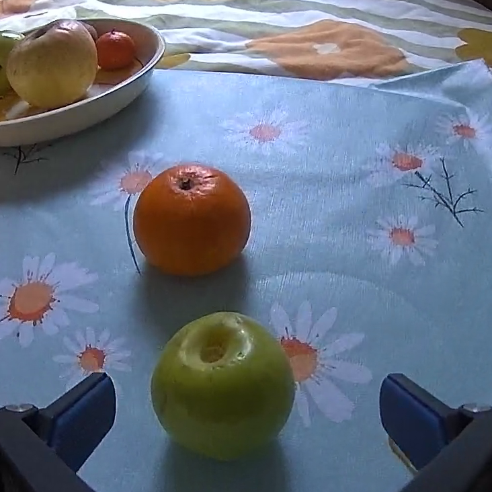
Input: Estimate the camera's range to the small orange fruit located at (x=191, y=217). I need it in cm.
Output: The depth is 22.6cm.
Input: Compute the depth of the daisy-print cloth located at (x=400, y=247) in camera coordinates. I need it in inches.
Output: Depth: 10.3in.
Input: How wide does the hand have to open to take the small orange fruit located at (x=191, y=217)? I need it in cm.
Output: Close to 5.7cm.
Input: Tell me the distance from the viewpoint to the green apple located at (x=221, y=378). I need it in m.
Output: 0.159m.
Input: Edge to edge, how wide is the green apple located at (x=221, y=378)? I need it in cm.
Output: Around 5.0cm across.
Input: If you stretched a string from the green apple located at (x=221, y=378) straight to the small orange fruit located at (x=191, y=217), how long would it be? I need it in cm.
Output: Straight line: 9.0cm.
